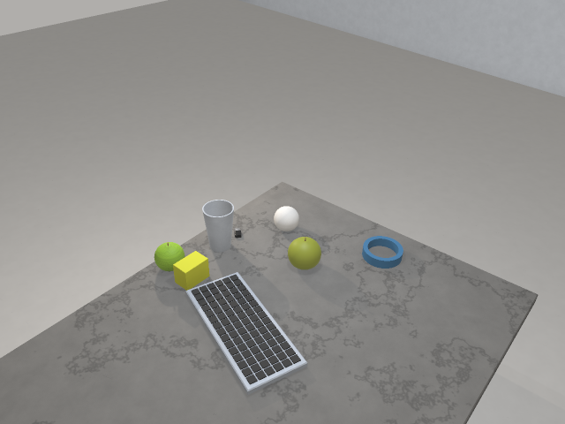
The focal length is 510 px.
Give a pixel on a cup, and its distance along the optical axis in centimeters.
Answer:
[219,224], 121.7 centimeters

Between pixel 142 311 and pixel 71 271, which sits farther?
pixel 71 271

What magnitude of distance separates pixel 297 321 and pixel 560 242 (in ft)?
6.001

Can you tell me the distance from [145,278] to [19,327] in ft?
3.301

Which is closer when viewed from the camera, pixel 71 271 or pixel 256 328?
pixel 256 328

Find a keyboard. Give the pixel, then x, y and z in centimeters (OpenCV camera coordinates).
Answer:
[245,332], at (-7.4, 24.5, 104.2)

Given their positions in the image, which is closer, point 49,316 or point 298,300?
point 298,300

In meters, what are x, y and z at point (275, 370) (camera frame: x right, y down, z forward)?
(-0.013, 0.299, 0.968)

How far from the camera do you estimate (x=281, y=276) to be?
1206mm

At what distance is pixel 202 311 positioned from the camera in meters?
1.091

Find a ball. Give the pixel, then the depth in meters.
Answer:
[286,218], 1.309 meters

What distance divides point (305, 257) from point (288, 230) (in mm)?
160

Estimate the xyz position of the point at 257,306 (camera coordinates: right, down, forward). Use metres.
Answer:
(-0.054, 0.202, 1.103)

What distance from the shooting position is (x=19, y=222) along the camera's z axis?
2.439 meters

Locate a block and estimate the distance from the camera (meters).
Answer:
[191,270], 1.140 meters

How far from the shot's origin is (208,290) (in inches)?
45.04

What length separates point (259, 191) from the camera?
2.711m

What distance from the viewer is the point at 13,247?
89.81 inches

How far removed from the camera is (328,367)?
99.6 centimetres

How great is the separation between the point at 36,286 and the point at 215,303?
4.269 ft

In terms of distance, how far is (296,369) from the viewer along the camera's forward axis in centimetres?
97.9
